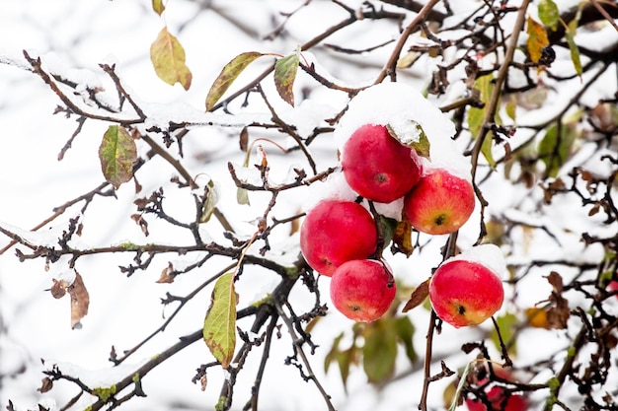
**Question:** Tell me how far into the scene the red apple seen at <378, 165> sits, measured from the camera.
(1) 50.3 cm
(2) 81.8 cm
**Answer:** (2) 81.8 cm

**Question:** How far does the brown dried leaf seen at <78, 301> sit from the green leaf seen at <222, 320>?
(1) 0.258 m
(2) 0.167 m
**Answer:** (2) 0.167 m

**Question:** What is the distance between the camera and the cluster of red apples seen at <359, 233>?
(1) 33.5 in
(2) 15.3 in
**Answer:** (1) 33.5 in

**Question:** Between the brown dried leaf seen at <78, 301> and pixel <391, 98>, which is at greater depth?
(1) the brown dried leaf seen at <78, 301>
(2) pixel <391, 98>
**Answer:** (1) the brown dried leaf seen at <78, 301>

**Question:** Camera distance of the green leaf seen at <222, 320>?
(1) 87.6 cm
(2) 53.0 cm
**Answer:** (1) 87.6 cm

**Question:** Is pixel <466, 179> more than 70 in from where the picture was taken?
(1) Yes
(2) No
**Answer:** (2) No

